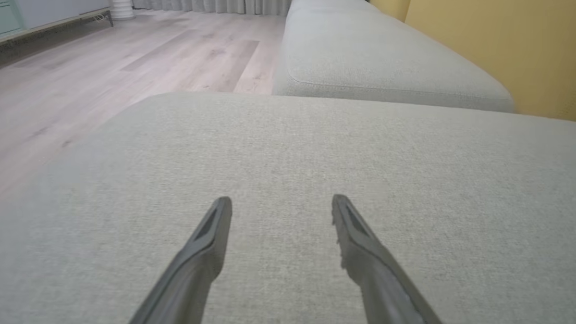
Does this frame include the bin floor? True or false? False.
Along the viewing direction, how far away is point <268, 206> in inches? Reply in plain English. Estimated at 8 in.
